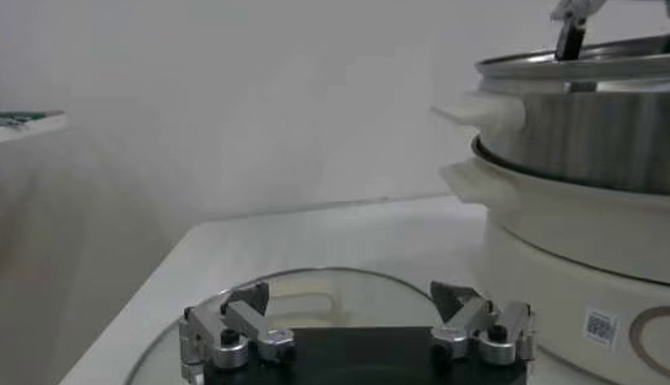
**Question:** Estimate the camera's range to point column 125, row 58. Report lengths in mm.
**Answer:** about 639 millimetres

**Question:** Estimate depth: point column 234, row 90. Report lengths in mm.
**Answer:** about 650 millimetres

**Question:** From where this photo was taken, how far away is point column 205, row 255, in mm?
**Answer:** about 588 millimetres

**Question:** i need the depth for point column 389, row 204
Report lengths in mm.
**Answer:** about 679 millimetres

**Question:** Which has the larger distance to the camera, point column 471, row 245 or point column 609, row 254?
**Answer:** point column 471, row 245

